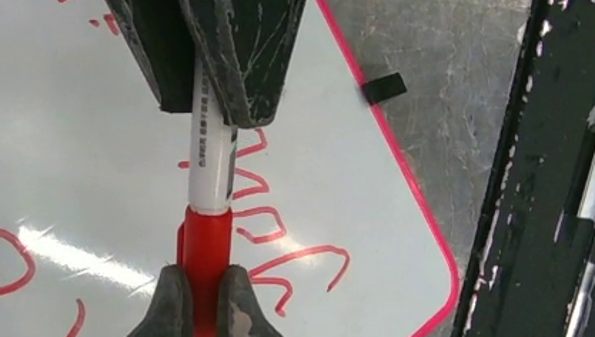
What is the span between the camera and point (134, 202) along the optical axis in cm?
27.6

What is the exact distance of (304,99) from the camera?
0.342 meters

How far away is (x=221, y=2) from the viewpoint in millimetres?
102

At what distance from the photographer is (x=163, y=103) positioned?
12.5cm

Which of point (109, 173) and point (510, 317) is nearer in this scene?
point (109, 173)

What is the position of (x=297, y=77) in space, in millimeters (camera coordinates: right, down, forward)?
(-1, -49, 343)

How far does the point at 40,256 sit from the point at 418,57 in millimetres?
255

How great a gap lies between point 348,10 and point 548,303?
222 mm

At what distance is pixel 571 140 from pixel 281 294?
0.210 metres

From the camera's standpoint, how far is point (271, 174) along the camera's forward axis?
1.052ft

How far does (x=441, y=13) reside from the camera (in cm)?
39.1

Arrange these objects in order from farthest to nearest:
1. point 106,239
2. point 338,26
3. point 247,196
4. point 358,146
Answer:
point 338,26 → point 358,146 → point 247,196 → point 106,239

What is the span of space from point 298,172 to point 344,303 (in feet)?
0.241

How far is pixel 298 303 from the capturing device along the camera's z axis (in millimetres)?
314

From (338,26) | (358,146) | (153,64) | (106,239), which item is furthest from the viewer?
(338,26)

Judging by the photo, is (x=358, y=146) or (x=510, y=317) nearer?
(x=358, y=146)

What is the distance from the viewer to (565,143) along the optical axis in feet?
1.307

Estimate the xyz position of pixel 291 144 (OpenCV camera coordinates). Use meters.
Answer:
(-0.004, -0.012, 0.331)

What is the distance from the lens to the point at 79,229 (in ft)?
0.848

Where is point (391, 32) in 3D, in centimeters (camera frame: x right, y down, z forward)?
(5.6, -8.3, 39.2)

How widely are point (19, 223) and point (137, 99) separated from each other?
0.081 meters

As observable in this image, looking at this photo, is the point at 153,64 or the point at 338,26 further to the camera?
the point at 338,26

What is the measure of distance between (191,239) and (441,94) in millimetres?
290
